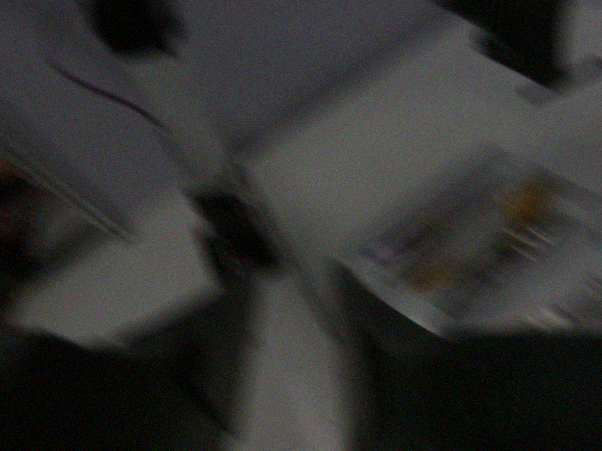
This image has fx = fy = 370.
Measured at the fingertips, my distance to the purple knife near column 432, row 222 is 38.5 cm.
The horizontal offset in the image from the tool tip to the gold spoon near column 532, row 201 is 26.5 cm to the right.
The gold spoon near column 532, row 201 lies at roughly 42.7 cm from the camera.
